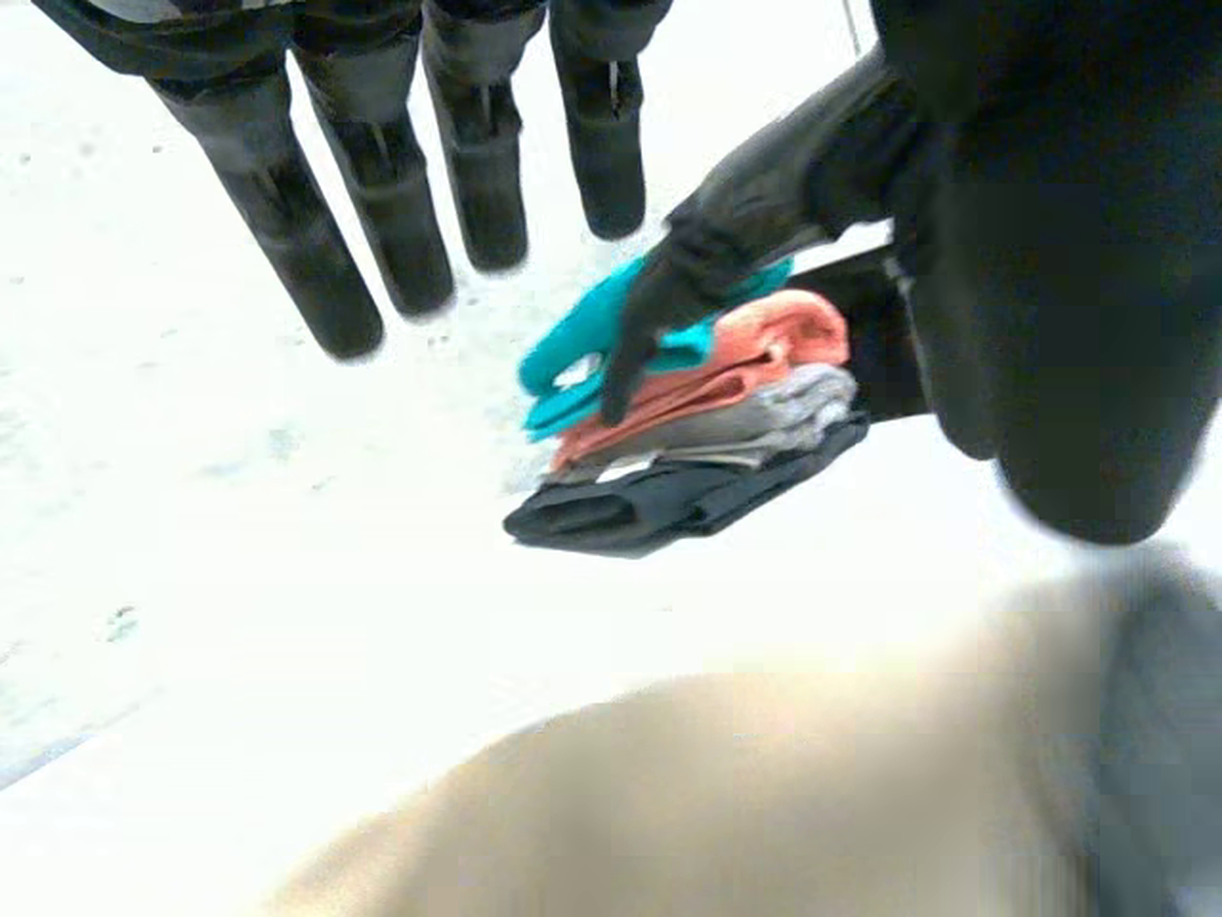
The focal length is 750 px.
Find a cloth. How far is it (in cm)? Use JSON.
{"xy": [659, 505], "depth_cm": 51.6}
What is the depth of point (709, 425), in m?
0.552
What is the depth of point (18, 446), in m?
0.559
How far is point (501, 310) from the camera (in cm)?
97.6
